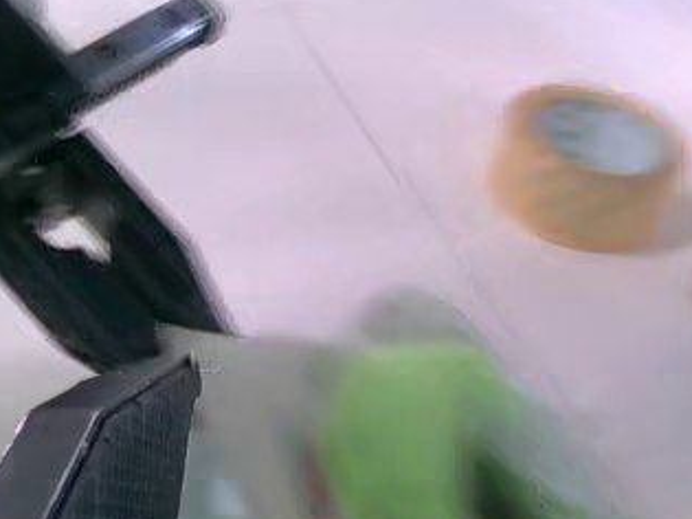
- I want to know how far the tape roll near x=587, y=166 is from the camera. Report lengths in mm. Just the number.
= 445
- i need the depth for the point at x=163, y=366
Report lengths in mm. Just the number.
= 97
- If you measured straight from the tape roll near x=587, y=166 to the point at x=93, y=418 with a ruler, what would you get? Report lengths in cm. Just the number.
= 40.2
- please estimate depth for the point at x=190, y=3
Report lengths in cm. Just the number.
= 22.6
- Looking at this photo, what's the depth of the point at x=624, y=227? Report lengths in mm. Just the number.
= 464
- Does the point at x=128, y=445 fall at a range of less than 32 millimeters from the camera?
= nope
